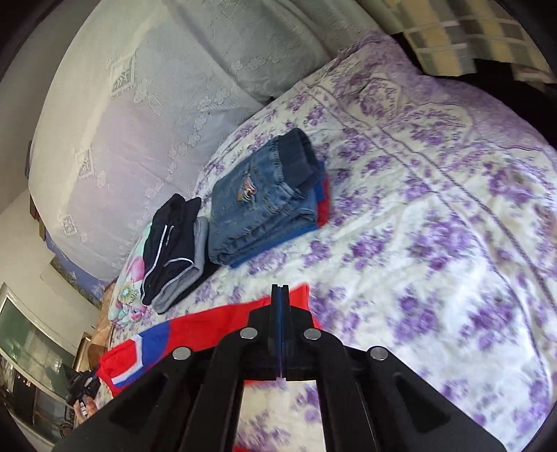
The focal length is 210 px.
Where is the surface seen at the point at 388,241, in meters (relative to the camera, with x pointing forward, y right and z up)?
(0.221, 0.122, -0.004)

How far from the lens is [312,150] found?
1.078 feet

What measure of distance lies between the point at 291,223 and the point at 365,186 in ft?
0.431

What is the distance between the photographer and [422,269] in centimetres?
17.2

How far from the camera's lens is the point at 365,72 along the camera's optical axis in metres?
0.352

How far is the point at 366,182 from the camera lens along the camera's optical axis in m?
0.311

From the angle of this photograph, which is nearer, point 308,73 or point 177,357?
point 177,357

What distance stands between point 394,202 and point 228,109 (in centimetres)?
53.1

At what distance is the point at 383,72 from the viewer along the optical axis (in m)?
0.319

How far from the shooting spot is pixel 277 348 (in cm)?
7.4

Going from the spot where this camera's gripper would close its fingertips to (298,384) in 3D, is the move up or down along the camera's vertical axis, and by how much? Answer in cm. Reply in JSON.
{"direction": "down", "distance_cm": 11.3}

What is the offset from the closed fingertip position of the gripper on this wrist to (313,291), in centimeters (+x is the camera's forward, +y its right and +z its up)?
(12.5, 3.9, -2.9)

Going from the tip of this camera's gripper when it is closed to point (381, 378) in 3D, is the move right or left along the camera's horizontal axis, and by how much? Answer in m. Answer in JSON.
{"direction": "right", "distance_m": 0.031}

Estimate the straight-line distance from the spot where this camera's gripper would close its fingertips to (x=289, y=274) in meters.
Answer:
0.171

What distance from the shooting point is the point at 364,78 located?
1.171 ft

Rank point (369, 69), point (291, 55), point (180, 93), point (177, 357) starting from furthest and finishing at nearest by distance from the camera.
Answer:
point (180, 93), point (291, 55), point (369, 69), point (177, 357)

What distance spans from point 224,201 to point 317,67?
1.541 ft

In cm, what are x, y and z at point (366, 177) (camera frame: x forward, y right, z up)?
(31.5, 13.9, 9.7)

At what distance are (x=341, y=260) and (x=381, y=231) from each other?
0.200 feet

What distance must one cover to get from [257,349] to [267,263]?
0.907 ft

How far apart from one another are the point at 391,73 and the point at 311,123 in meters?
0.223

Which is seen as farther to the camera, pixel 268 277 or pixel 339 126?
pixel 339 126

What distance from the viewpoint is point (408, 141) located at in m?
0.289

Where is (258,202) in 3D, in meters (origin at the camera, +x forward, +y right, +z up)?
(0.331, -0.033, 0.054)

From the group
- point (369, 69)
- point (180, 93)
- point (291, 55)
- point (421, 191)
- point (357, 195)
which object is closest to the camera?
point (421, 191)

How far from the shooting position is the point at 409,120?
304 mm

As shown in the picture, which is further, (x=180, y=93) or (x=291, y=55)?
(x=180, y=93)
